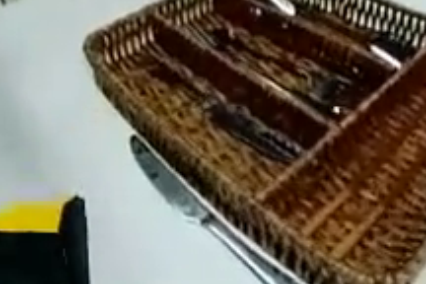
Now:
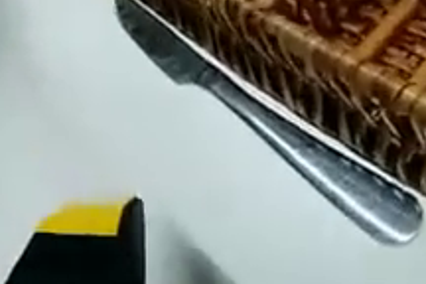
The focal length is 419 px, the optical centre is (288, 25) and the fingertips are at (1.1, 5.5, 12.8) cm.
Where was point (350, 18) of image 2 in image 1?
[306, 198]
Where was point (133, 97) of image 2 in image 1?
[149, 223]
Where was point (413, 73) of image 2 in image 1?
[341, 241]
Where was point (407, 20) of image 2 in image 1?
[343, 203]
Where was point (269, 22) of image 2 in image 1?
[258, 208]
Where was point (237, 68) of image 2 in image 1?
[231, 221]
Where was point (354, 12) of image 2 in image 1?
[310, 195]
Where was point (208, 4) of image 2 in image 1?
[218, 185]
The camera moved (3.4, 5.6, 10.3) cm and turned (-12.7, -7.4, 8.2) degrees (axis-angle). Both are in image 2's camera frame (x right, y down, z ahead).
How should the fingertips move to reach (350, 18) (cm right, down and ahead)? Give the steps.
Same point in image 1: (306, 198)
Lens distortion: too large to triangulate
Depth by eye ≈ 18.5 cm
Right of the camera = (x - centre x) * depth / focal length = (350 - 288) * 18.5 / 419 = 2.7 cm
Down from the camera = (y - centre y) * depth / focal length = (18 - 25) * 18.5 / 419 = -0.3 cm
Offset = (right, down, depth) - fingertips = (2.7, -0.3, 18.5) - (1.1, 5.5, 12.8) = (1.6, -5.8, 5.7) cm
Would the fingertips close on that exact spot? no
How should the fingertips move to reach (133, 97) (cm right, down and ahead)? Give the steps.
Same point in image 1: (149, 223)
Lens distortion: large, but it has little effect on this depth
Corrected for the turn = (149, 223) rotated by (12.7, 7.4, -8.2) degrees = (235, 127)
Disparity in x = 235 - 133 = 102 px
Pixels from centre = 235 - 288 = -53 px
Depth = (focal length * move right - pixels from centre * move ahead) / disparity = (419 * 3.4 - (-53) * 10.3) / 102 = (1424.6 - (-545.9)) / 102 = 1970.5 / 102 = 19.3 cm
Right of the camera ≈ -7.6 cm
Down from the camera ≈ 3.5 cm
Offset = (right, down, depth) - fingertips = (-7.6, 3.5, 19.3) - (1.1, 5.5, 12.8) = (-8.7, -2.0, 6.5) cm
Would the fingertips close on that exact spot? no
